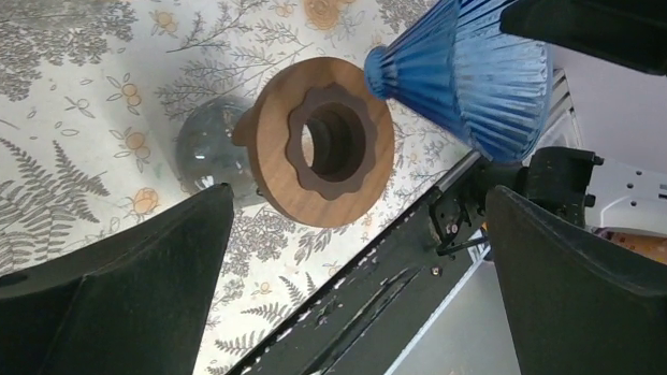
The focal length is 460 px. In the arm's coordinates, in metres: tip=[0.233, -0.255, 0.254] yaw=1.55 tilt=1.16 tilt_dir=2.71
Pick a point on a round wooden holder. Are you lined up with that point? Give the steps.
Round wooden holder: at (324, 192)
Going straight down, the gripper lands at: (131, 189)
Offset right in the picture ≈ 0.062 m
Offset up in the picture ≈ -0.001 m
Picture right, in the arm's axes = (cos(yaw), sin(yaw)) = (cos(1.55), sin(1.55)) = (0.021, 1.000)
Picture up, in the arm's axes = (-sin(yaw), cos(yaw)) = (-1.000, 0.021)
Move = offset right × picture right + offset up × picture up = 0.062 × (0.021, 1.000) + (-0.001) × (-1.000, 0.021) = (0.002, 0.062) m
Target = tip + move = (0.233, -0.255) + (0.002, 0.062) = (0.235, -0.193) m
Distance to move = √(0.002² + 0.062²) = 0.062 m
Lined up (within 0.02 m)? 0.062 ≥ 0.02, so no
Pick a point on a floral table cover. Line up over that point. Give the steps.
Floral table cover: at (58, 81)
Going straight down, the gripper lands at: (131, 189)
Offset right in the picture ≈ -0.049 m
Offset up in the picture ≈ 0.070 m
Picture right, in the arm's axes = (cos(yaw), sin(yaw)) = (cos(1.55), sin(1.55)) = (0.021, 1.000)
Picture up, in the arm's axes = (-sin(yaw), cos(yaw)) = (-1.000, 0.021)
Move = offset right × picture right + offset up × picture up = -0.049 × (0.021, 1.000) + 0.070 × (-1.000, 0.021) = (-0.071, -0.048) m
Target = tip + move = (0.233, -0.255) + (-0.071, -0.048) = (0.162, -0.303) m
Distance to move = √((-0.071)² + (-0.048)²) = 0.086 m
Lined up before moving (within 0.02 m)? 0.086 ≥ 0.02, so no
